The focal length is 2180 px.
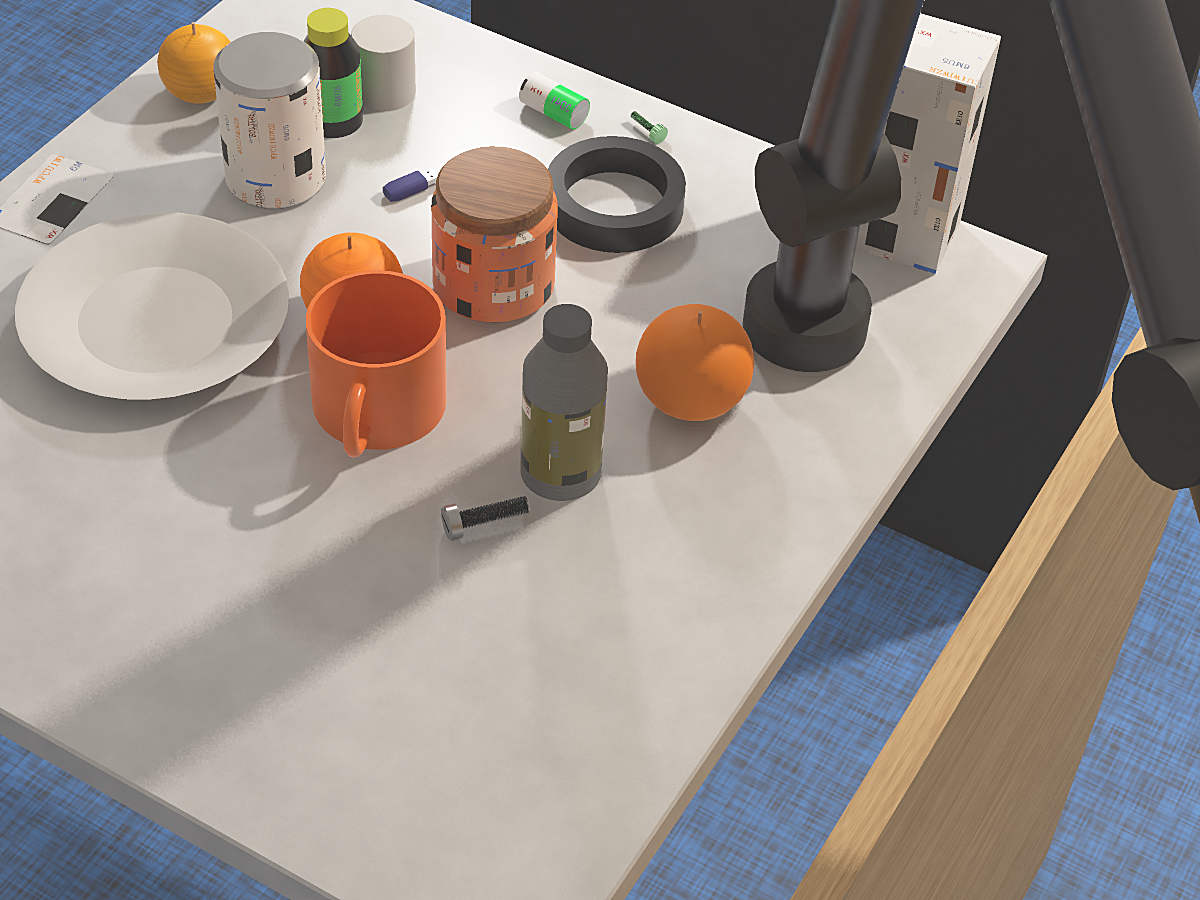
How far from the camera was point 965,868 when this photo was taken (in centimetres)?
143.8

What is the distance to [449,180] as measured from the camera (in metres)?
1.483

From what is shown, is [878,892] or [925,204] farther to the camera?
[925,204]

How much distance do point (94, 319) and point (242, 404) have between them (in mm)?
132

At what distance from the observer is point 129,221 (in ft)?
5.106

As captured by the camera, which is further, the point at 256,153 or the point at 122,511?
the point at 256,153

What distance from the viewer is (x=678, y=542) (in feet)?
4.599

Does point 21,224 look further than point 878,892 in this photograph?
Yes

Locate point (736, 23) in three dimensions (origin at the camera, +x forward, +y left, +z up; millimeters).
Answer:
(2020, -126, 394)

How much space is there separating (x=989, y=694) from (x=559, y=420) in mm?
342

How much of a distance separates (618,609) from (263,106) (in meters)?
0.450

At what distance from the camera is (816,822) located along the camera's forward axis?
6.899 ft

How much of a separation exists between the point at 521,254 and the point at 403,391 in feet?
0.457

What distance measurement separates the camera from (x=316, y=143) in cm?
157.7

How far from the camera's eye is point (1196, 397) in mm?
958

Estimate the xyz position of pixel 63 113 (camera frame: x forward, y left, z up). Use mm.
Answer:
(2768, 680, 427)

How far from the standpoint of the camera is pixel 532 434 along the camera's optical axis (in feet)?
4.548

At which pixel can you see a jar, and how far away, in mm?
(494, 234), 1466 mm

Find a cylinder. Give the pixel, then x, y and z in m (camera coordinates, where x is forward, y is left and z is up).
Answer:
(386, 61), at (1.647, 0.161, 0.293)
